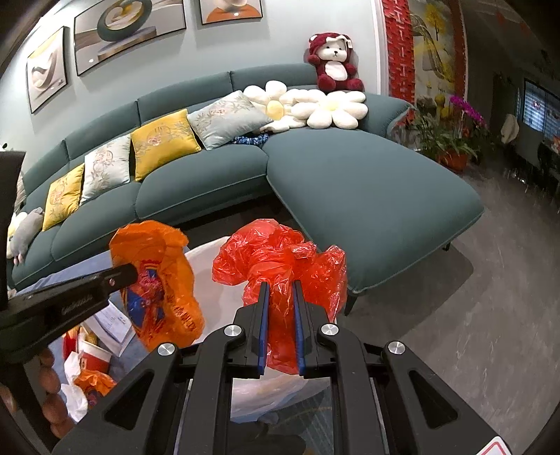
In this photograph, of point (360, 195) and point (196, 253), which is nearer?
point (196, 253)

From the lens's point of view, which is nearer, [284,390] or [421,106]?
[284,390]

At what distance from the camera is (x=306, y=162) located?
33.30 inches

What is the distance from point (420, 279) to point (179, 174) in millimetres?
1234

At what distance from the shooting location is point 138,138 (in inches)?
41.77

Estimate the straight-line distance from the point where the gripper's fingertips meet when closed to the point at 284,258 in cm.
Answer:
2.9

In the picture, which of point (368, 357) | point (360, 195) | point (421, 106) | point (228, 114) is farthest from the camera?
point (421, 106)

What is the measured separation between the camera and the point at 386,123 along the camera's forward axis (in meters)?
1.087

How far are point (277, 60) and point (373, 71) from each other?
77.4cm

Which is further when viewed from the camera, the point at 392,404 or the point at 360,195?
the point at 360,195

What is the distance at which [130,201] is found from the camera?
35.21 inches

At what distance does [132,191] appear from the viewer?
37.19 inches

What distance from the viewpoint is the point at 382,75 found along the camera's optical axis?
116.0cm

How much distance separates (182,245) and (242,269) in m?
0.058

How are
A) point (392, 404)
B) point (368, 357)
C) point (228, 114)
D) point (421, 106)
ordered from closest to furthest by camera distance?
1. point (392, 404)
2. point (368, 357)
3. point (228, 114)
4. point (421, 106)

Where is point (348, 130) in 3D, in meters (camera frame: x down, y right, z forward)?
(-0.608, 0.390, 1.126)

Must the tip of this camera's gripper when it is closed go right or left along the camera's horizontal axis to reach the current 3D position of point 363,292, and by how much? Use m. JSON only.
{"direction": "right", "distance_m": 0.206}

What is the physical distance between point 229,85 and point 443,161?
1692mm

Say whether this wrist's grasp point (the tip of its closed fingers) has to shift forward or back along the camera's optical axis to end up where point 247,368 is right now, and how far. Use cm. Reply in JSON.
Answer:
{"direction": "back", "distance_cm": 6.4}

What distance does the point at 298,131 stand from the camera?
1159 mm

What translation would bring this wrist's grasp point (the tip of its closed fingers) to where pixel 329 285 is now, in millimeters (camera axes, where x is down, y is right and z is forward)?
(-2, 31, 13)

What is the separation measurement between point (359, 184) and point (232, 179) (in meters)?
0.584

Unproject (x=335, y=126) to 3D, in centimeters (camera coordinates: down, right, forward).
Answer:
(-66.5, 32.9, 119.6)

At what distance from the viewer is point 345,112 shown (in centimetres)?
117.2

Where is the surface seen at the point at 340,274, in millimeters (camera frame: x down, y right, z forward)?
(28, 42, 150)

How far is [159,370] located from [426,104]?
91.36 inches

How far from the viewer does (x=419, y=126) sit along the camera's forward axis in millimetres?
1270
